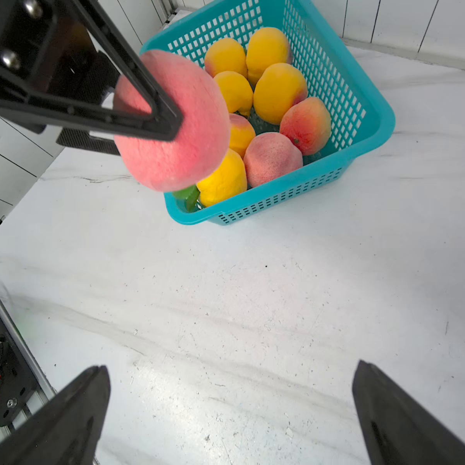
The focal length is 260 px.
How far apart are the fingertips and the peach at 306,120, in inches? 12.5 in
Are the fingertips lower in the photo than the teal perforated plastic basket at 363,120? yep
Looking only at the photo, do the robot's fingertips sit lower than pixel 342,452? nope
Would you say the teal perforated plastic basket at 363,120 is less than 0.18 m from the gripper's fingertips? nope
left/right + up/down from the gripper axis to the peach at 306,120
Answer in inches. right by 3.8 in / up by 2.3 in
